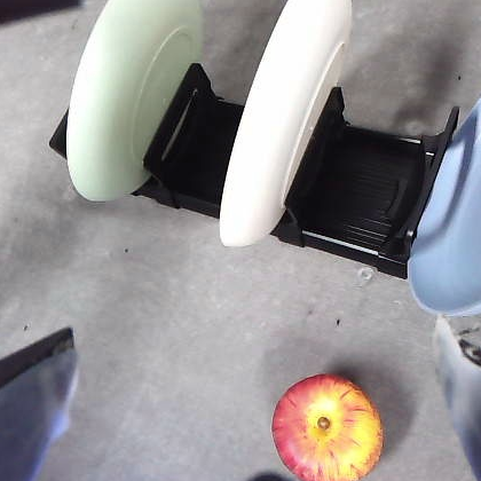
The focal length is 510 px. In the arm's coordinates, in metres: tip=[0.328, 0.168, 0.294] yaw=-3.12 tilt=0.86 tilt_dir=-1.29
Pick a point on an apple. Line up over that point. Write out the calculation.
Apple: pixel (329, 432)
Going straight down, the gripper lands at: (353, 431)
Error right in the image ≈ -0.015 m
Error up in the image ≈ -0.001 m
Image right, in the arm's axes = (cos(yaw), sin(yaw)) = (cos(-3.12), sin(-3.12)) = (-1.000, -0.022)
Image up, in the arm's axes = (-sin(yaw), cos(yaw)) = (0.022, -1.000)
Move = error right * image right + error up * image up = -0.015 * (-1.000, -0.022) + (-0.001) * (0.022, -1.000) = (0.015, 0.001) m
Goal = tip + move = (0.328, 0.168) + (0.015, 0.001) = (0.343, 0.169) m
Distance to move = sqrt(0.015^2 + 0.001^2) = 0.015 m
Lined up before moving (within 0.02 m)? 0.015 < 0.02, so yes
